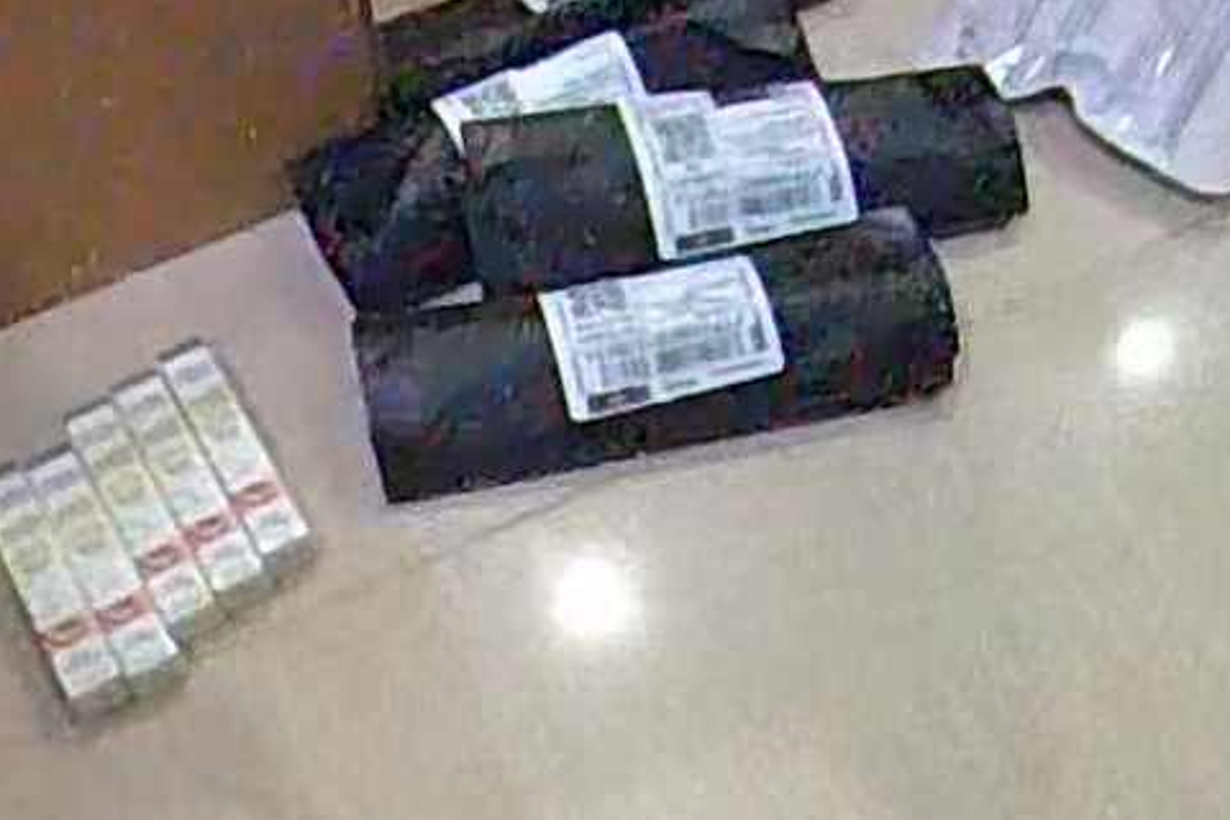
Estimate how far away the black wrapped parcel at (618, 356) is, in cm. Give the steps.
Endpoints: (363, 414), (952, 292)
Physical span ≈ 21.0 cm
Span in the image = √((952 - 363)² + (414 - 292)²) = 602 px
Focal length ≈ 1710 px
Depth = focal length · physical span / span in the image = 1710 · 21.0 / 602 = 59.7 cm
